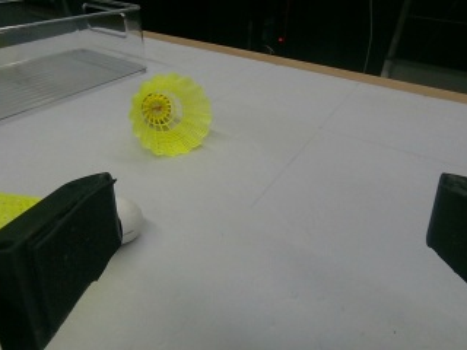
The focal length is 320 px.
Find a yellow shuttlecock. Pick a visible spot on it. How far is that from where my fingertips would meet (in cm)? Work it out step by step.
Where the fingertips would meet: at (271, 193), depth ≈ 11.2 cm
Yellow shuttlecock: at (170, 115), depth ≈ 26.3 cm
Forward = object depth - fingertip depth = 26.3 - 11.2 = 15.1 cm
Right of the fingertips ≈ -7.2 cm
Down from the fingertips ≈ -5.5 cm
Total distance = √(forward² + right² + down²) = √(15.1² + (-7.2)² + (-5.5)²) = 17.6 cm
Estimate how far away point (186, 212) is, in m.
0.206
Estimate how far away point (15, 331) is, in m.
0.055
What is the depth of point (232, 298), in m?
0.158
